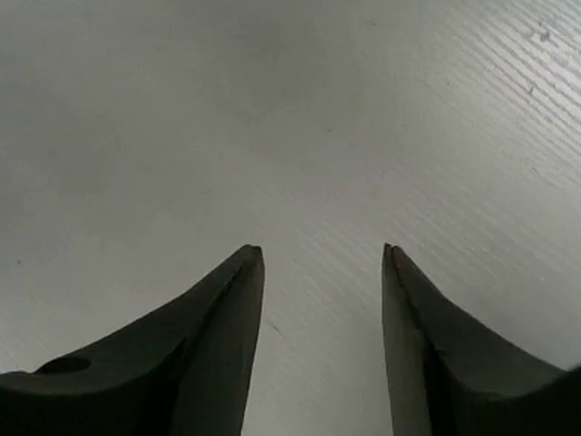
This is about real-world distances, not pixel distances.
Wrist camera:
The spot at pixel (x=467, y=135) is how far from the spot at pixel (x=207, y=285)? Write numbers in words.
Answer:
one hundred sixty-six millimetres
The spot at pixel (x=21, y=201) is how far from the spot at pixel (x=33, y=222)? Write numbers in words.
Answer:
sixteen millimetres
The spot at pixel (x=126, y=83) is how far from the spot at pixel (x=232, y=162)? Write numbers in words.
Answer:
eighty-four millimetres
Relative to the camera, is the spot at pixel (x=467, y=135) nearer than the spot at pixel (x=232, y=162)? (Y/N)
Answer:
Y
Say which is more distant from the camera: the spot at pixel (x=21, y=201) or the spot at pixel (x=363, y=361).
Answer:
the spot at pixel (x=21, y=201)
